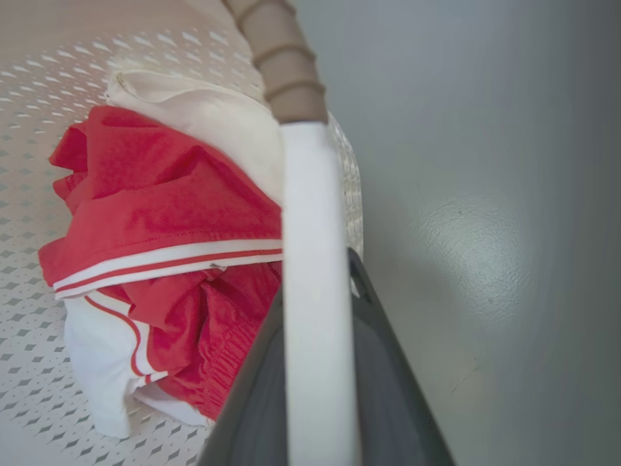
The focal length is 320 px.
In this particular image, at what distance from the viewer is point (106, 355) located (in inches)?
7.36

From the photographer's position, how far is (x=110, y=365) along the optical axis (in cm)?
18.6

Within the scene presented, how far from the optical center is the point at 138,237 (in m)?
0.164

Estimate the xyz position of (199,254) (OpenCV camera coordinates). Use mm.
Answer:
(-58, 12, 166)

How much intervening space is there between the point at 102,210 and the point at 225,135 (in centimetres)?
7.7

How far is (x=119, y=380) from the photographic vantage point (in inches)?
7.26

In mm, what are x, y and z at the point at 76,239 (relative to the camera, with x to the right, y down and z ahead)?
(-129, 3, 173)

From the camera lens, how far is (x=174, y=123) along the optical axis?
180 mm

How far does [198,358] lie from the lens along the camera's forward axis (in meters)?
0.182

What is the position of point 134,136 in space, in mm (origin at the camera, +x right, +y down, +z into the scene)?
(-97, -53, 172)

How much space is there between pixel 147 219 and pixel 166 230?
0.011 meters

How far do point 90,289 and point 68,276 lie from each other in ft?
0.050

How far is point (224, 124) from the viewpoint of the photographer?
17.2 centimetres

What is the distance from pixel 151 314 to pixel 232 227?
0.065 m

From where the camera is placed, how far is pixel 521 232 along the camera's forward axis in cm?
20.1

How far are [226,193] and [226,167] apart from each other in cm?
1.5

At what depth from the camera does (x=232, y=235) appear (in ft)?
0.560
